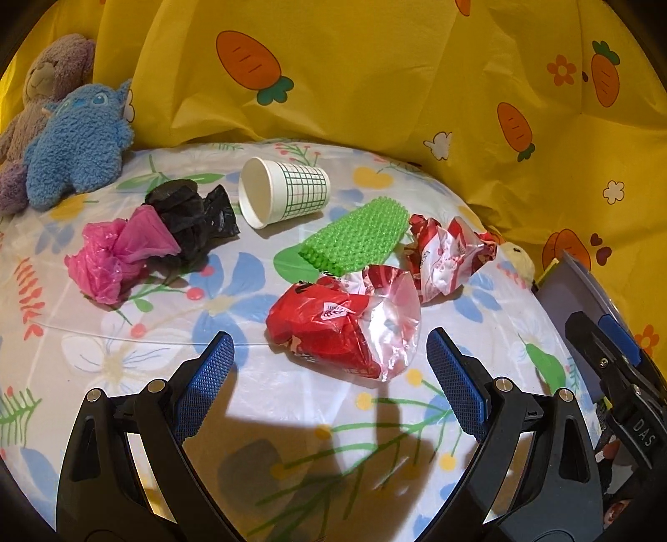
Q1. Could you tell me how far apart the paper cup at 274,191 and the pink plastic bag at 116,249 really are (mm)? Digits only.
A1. 137

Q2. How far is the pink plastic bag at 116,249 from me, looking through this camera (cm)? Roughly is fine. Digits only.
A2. 13

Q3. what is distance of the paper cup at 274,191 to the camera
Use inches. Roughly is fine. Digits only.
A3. 8

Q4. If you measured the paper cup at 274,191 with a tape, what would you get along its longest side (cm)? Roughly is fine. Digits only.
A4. 9

